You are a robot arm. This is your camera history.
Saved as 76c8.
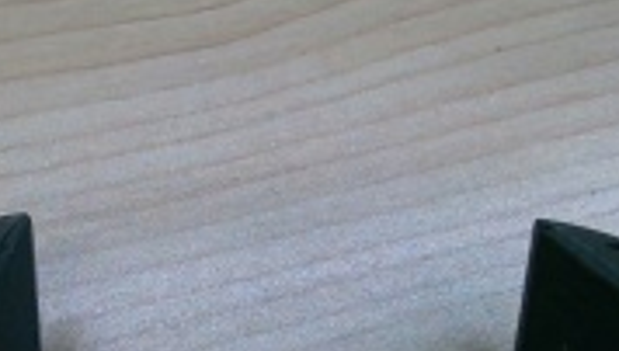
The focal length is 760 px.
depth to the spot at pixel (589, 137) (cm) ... 13.9
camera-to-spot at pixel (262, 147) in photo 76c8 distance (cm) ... 12.9
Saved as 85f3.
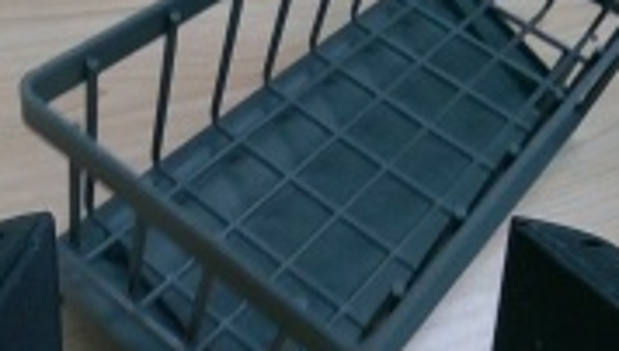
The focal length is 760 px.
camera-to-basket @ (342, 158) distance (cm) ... 27.7
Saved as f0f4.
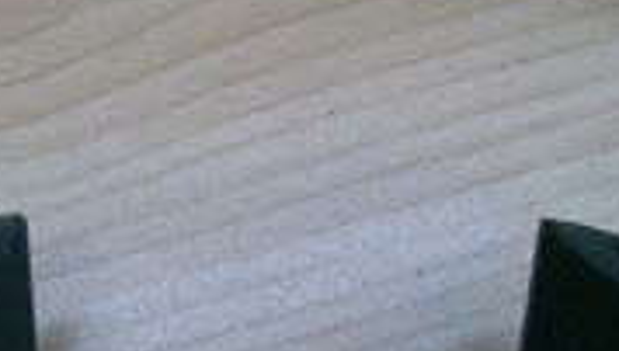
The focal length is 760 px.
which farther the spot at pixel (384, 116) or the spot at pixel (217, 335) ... spot at pixel (384, 116)
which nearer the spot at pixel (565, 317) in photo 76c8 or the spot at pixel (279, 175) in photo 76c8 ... spot at pixel (565, 317) in photo 76c8
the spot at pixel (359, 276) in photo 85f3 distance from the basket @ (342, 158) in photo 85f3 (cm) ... 5.0
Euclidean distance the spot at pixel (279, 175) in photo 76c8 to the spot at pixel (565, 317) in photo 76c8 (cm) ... 5.4
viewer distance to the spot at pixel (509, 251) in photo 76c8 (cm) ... 12.5
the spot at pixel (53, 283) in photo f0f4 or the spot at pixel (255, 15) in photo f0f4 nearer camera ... spot at pixel (53, 283) in photo f0f4
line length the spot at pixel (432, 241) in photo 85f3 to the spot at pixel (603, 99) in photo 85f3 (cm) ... 15.9
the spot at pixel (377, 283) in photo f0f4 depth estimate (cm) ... 11.8
